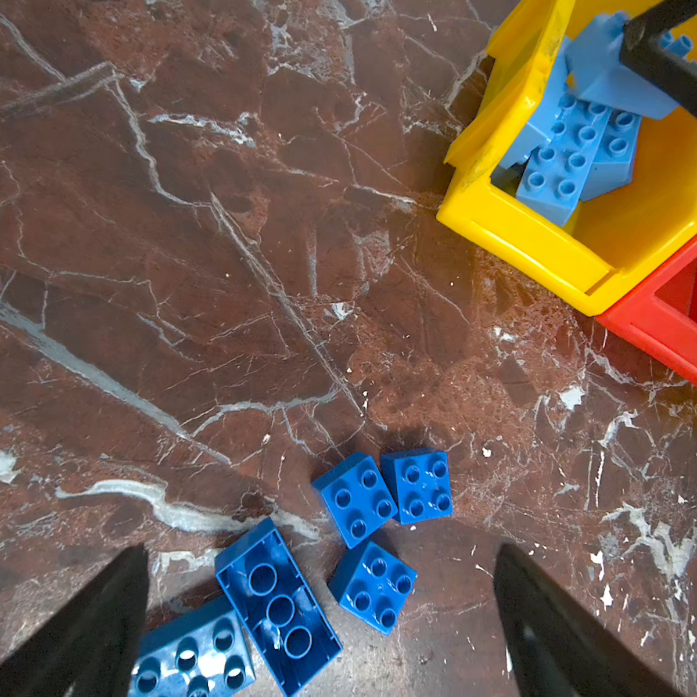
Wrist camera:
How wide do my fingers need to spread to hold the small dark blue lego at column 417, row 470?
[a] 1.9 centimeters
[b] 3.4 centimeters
b
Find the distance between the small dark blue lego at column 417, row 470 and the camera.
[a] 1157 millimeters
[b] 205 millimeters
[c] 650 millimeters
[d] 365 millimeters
b
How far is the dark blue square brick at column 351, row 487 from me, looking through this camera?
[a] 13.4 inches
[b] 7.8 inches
b
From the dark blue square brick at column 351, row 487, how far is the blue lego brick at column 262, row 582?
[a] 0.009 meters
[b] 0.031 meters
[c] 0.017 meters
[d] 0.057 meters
d
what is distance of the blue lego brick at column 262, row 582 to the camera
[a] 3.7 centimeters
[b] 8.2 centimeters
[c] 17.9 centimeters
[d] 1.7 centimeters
c
